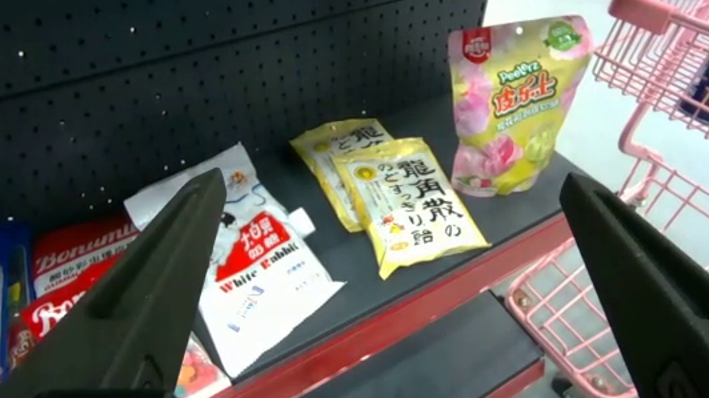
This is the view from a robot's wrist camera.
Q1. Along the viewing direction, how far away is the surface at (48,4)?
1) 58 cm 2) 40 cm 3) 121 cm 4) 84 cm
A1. 2) 40 cm

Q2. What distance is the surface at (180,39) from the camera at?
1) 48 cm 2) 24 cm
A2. 1) 48 cm

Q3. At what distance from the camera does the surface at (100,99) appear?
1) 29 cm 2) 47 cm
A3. 2) 47 cm

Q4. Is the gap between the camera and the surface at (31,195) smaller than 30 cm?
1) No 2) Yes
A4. 1) No

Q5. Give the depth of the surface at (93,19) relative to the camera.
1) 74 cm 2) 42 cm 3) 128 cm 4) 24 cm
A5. 2) 42 cm

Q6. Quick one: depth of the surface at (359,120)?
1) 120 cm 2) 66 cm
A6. 2) 66 cm

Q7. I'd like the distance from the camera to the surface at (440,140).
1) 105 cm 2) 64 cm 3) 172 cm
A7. 2) 64 cm

